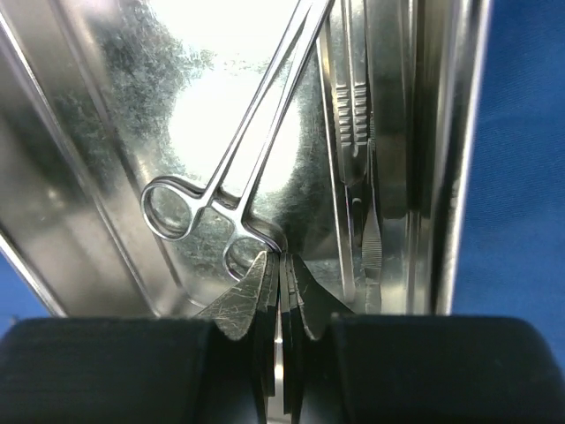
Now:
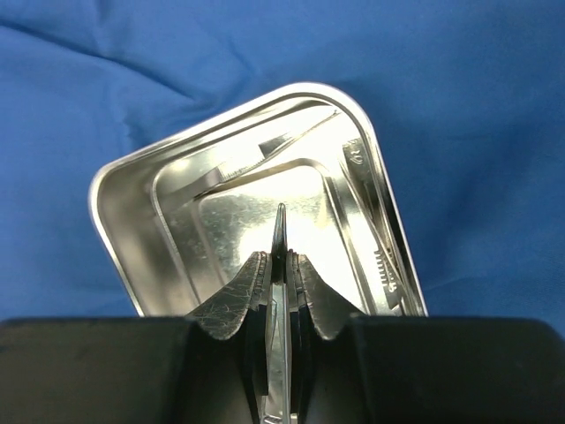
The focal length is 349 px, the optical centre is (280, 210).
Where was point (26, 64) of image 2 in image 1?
out of view
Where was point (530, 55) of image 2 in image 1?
out of view
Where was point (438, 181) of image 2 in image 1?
out of view
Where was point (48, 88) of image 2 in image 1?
out of view
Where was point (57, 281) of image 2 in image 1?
out of view
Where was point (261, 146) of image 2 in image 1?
out of view
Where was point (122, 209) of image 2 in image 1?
out of view
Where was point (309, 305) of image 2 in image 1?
on the gripper
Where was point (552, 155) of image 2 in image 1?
out of view
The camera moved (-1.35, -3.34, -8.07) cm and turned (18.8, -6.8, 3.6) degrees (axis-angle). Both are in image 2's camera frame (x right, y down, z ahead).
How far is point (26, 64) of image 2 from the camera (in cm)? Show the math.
Same point in image 1: out of view, so can't triangulate
Estimated depth ≈ 22.8 cm
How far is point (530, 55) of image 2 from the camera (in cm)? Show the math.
Same point in image 1: out of view, so can't triangulate
Estimated depth ≈ 14.3 cm
